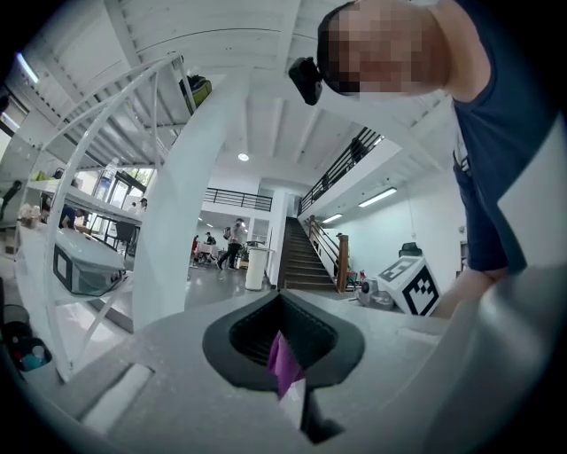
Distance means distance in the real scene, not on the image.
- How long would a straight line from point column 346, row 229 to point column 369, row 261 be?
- about 1.63 meters
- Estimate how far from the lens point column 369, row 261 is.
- about 3.58 meters
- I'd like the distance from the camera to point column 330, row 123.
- about 4.12 meters
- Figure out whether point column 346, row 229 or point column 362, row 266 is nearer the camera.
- point column 362, row 266
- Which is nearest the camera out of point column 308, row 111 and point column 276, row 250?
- point column 276, row 250
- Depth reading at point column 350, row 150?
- about 3.23 meters
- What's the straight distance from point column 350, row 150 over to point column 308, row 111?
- about 2.28 meters
